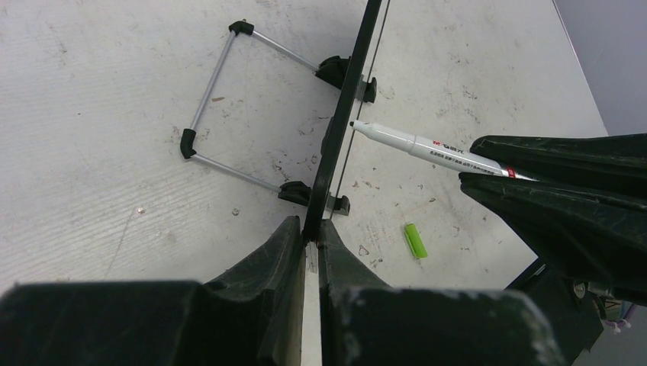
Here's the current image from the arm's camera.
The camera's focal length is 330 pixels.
how far away is point (23,107) from the camera in this shot
I need it in inches. No need to be exact.
Answer:
10 inches
How far from the camera would you say point (103,107) is? I need it in inches. No need to be exact.
Answer:
11 inches
Estimate the camera's range to point (447,71). I need it in inches. No need to be exact.
Answer:
19 inches
